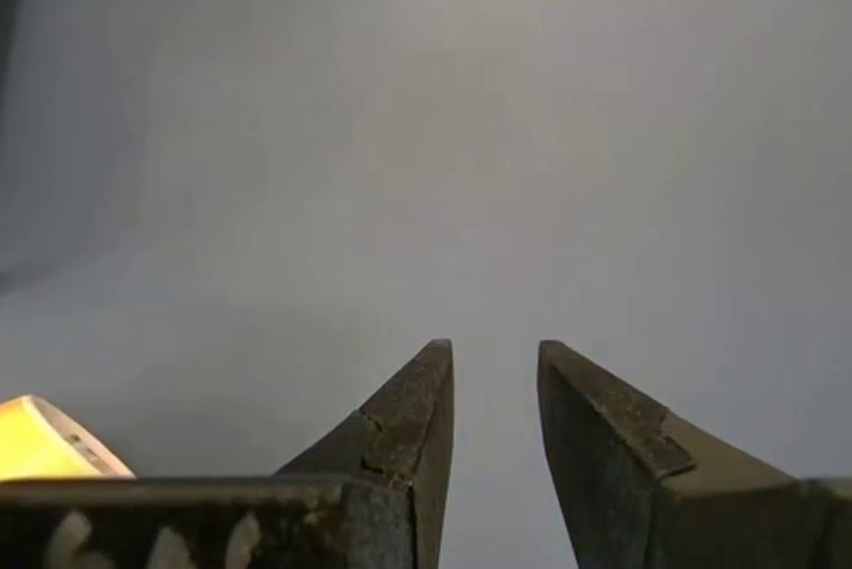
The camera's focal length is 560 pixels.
horizontal and vertical fingertip correction for the yellow mug seen at (19, 441) (inches; positive means right and down)	[-6, +2]
